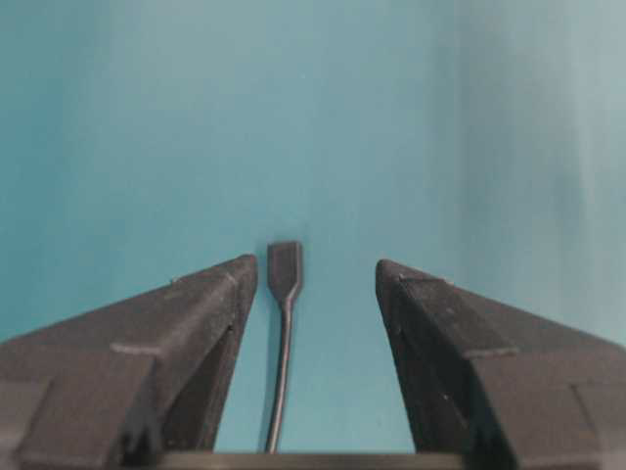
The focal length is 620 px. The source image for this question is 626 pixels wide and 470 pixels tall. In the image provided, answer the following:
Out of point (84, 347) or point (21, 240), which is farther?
point (21, 240)

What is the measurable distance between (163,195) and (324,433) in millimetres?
154

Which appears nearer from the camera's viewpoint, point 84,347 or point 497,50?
point 84,347

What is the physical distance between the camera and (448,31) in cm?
37.3

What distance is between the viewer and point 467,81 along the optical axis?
365 millimetres

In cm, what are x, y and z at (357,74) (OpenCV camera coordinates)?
(3.2, -9.2, 36.8)

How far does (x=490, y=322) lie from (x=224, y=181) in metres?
0.269

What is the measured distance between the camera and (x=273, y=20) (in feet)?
1.242

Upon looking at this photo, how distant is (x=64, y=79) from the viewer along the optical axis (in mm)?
366

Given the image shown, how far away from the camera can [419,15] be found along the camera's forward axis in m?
0.377

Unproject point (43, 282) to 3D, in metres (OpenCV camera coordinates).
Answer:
(-0.138, 0.027, 0.331)

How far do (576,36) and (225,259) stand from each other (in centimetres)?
24.8

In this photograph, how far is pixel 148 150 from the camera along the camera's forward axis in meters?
0.356

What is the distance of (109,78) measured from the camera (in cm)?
36.7

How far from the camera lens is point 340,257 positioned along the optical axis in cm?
33.8

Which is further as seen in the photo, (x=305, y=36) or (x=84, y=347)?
(x=305, y=36)

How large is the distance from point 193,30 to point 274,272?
16.0 centimetres

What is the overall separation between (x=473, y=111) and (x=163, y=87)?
0.182m

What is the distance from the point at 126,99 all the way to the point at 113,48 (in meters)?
0.035

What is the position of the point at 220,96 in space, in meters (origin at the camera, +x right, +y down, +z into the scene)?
(-0.048, -0.079, 0.365)

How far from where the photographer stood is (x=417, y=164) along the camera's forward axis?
0.354m
